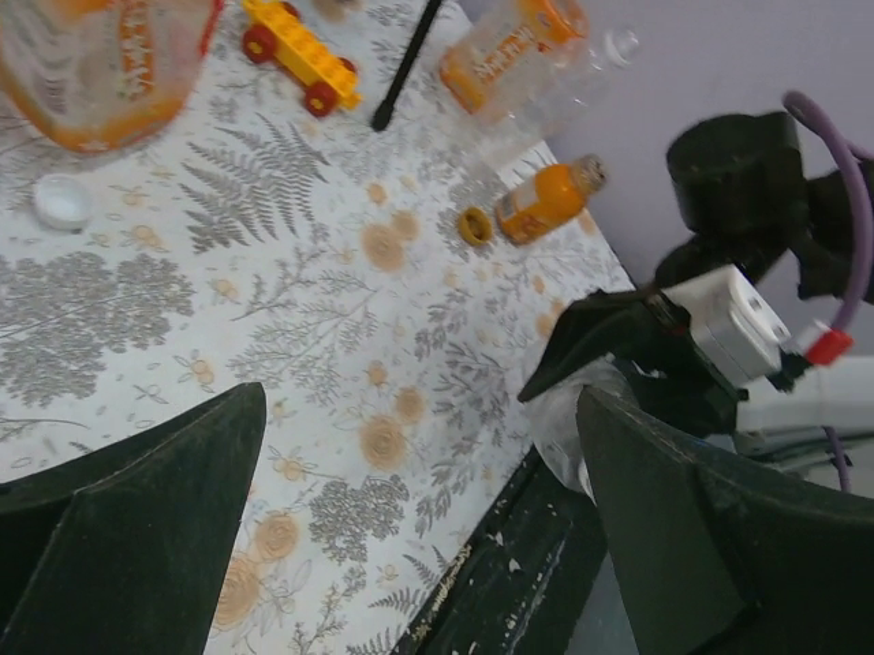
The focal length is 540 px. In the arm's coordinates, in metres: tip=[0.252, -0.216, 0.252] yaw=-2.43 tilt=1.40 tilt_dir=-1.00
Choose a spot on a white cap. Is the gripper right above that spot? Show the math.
White cap: at (62, 198)
Spot straight below the gripper: (179, 503)
Offset right in the picture ~ -0.106 m
Offset up in the picture ~ 0.159 m
Picture right, in the arm's axes = (cos(yaw), sin(yaw)) = (cos(-2.43), sin(-2.43)) = (-0.757, -0.653)
Picture up, in the arm's axes = (-sin(yaw), cos(yaw)) = (0.653, -0.757)
Move = offset right * picture right + offset up * picture up = -0.106 * (-0.757, -0.653) + 0.159 * (0.653, -0.757) = (0.184, -0.051) m
New position = tip + move = (0.252, -0.216) + (0.184, -0.051) = (0.436, -0.267) m
Distance to move = sqrt(0.184**2 + (-0.051)**2) = 0.191 m
Lined up (within 0.02 m)? 0.191 >= 0.02, so no
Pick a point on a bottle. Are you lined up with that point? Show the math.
Bottle: at (551, 197)
Spot straight below the gripper: (179, 503)
Offset right in the picture ~ 0.273 m
Offset up in the picture ~ 0.321 m
Picture right, in the arm's axes = (cos(yaw), sin(yaw)) = (cos(-2.43), sin(-2.43)) = (-0.757, -0.653)
Picture up, in the arm's axes = (-sin(yaw), cos(yaw)) = (0.653, -0.757)
Move = offset right * picture right + offset up * picture up = 0.273 * (-0.757, -0.653) + 0.321 * (0.653, -0.757) = (0.003, -0.421) m
New position = tip + move = (0.252, -0.216) + (0.003, -0.421) = (0.255, -0.637) m
Distance to move = sqrt(0.003**2 + (-0.421)**2) = 0.421 m
Lined up (within 0.02 m)? 0.421 >= 0.02, so no
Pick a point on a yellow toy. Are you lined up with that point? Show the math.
Yellow toy: at (277, 34)
Spot straight below the gripper: (179, 503)
Offset right in the picture ~ -0.012 m, ignoring height (the point only appears right of the landing spot because of the viewpoint)
Offset up in the picture ~ 0.367 m
Picture right, in the arm's axes = (cos(yaw), sin(yaw)) = (cos(-2.43), sin(-2.43)) = (-0.757, -0.653)
Picture up, in the arm's axes = (-sin(yaw), cos(yaw)) = (0.653, -0.757)
Move = offset right * picture right + offset up * picture up = -0.012 * (-0.757, -0.653) + 0.367 * (0.653, -0.757) = (0.249, -0.270) m
New position = tip + move = (0.252, -0.216) + (0.249, -0.270) = (0.501, -0.486) m
Distance to move = sqrt(0.249**2 + (-0.270)**2) = 0.367 m
Lined up (within 0.02 m)? 0.367 >= 0.02, so no
